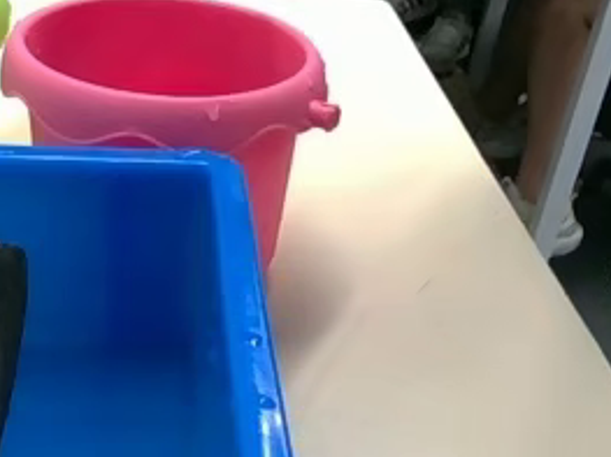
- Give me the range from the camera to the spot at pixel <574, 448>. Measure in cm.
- approximately 32.1 centimeters
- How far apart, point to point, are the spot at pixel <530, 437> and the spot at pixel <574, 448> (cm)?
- approximately 1.6 centimeters
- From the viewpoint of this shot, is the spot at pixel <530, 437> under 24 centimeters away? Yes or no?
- no
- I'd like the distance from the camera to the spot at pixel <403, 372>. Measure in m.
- approximately 0.347 meters
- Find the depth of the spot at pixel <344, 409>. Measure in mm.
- approximately 325 millimeters
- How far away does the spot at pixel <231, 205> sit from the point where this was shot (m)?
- approximately 0.261 meters
